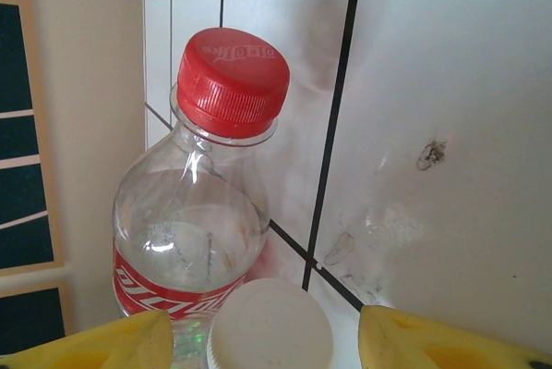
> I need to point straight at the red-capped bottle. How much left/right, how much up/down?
2.5 centimetres left, 0.8 centimetres up.
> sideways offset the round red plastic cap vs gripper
0.8 centimetres left.
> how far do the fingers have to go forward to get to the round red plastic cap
2.4 centimetres.
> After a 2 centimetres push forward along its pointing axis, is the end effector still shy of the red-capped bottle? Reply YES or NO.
YES.
